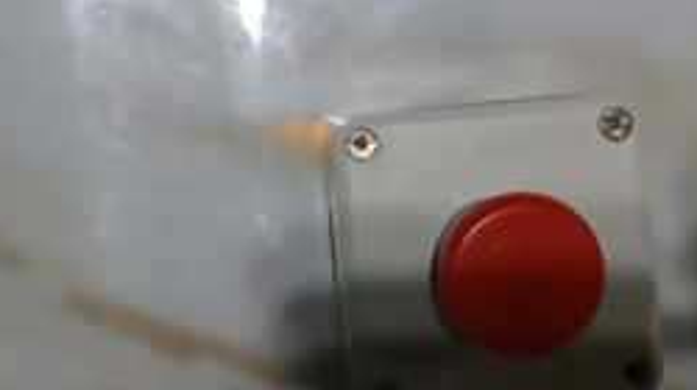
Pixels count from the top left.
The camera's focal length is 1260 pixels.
> To grasp the button, what opening width is needed (cm)? Leave out the unit.
3.6
> What distance separates the small grey square box from the camera (cm)? Leave out the unit.
29.0
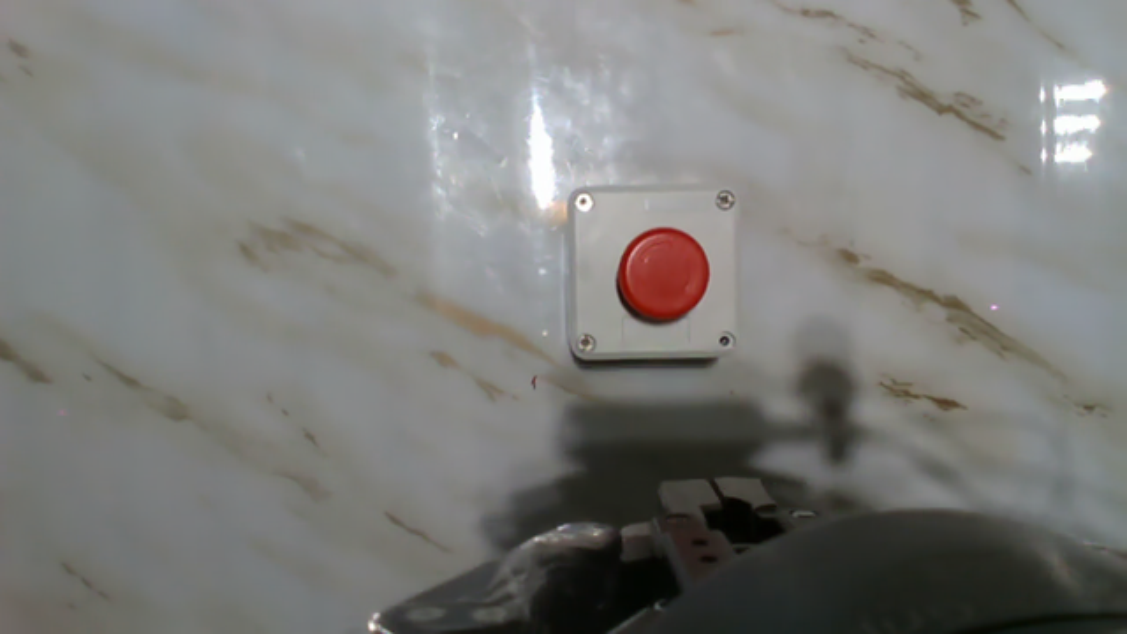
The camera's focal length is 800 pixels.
> What distance separates the button from the camera (cm)? Leave out the unit.
30.4
